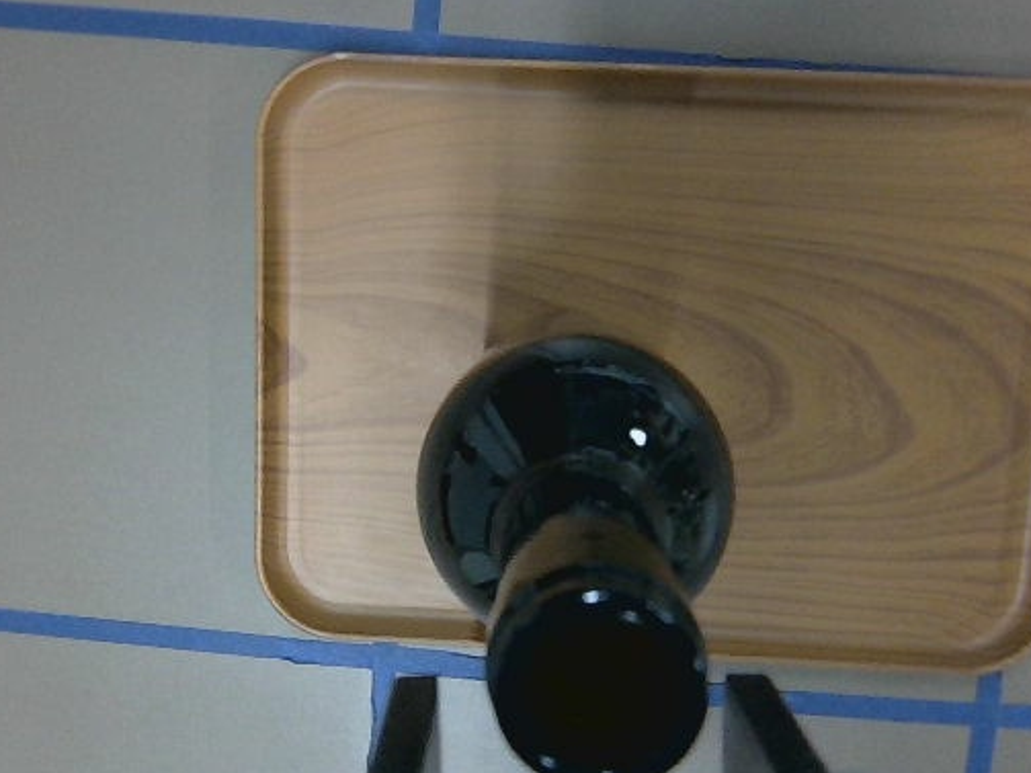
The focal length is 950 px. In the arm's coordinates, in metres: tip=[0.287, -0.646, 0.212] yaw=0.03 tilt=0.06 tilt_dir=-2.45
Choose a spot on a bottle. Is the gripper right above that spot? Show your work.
Bottle: at (574, 466)
Where the gripper would land: (562, 457)
Gap right in the picture ≈ 0.001 m
Gap up in the picture ≈ 0.038 m
Picture right, in the arm's axes = (cos(yaw), sin(yaw)) = (cos(0.03), sin(0.03)) = (1.000, 0.030)
Picture up, in the arm's axes = (-sin(yaw), cos(yaw)) = (-0.030, 1.000)
Move = gap right × picture right + gap up × picture up = 0.001 × (1.000, 0.030) + 0.038 × (-0.030, 1.000) = (0.000, 0.038) m
New position = tip + move = (0.287, -0.646) + (0.000, 0.038) = (0.287, -0.608) m
Distance to move = √(0.000² + 0.038²) = 0.038 m
Lined up (within 0.02 m)? 0.038 ≥ 0.02, so no
